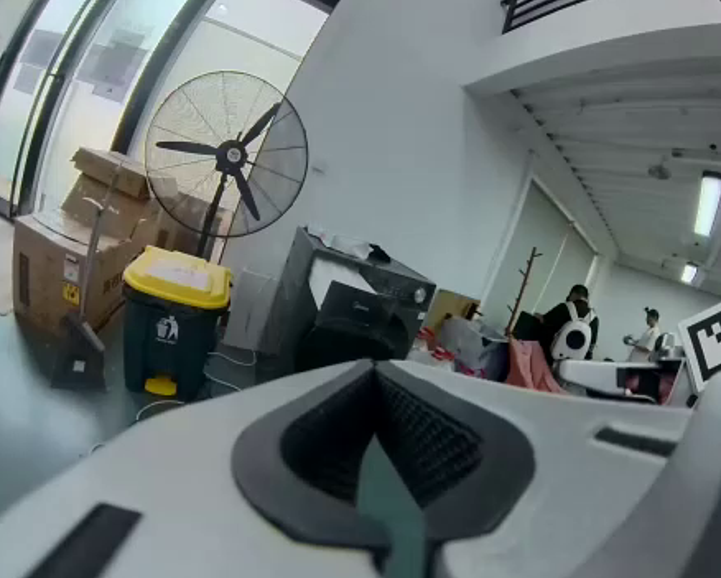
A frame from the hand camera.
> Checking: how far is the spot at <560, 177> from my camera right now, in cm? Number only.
231.7
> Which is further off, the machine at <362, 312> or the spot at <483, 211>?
spot at <483, 211>
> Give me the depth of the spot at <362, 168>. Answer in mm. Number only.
1513
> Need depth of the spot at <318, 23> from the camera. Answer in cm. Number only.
126.5
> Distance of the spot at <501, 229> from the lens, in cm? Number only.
221.1
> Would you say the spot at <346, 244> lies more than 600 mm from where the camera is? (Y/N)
Y
